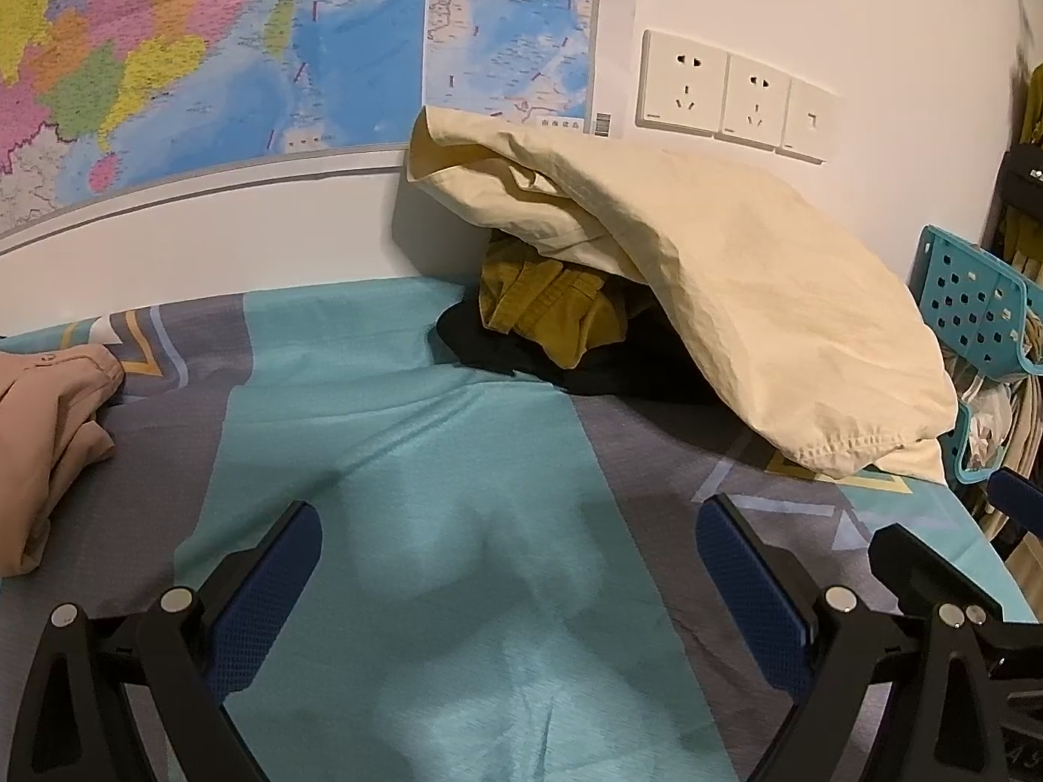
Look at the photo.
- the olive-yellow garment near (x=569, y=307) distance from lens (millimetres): 292
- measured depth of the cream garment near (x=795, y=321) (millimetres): 270
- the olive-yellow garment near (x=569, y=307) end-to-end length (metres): 0.108
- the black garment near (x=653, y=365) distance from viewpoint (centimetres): 32.7
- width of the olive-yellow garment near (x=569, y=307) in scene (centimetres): 5.6
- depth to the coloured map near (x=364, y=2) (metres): 0.240
